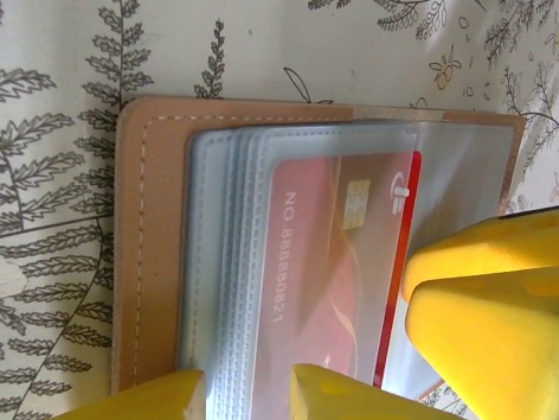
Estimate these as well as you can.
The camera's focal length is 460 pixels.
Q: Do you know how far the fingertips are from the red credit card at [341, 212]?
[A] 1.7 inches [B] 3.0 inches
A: [A]
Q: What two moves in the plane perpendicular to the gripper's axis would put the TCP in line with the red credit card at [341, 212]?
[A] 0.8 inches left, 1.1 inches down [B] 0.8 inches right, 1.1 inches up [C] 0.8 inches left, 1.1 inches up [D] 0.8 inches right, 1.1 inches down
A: [B]
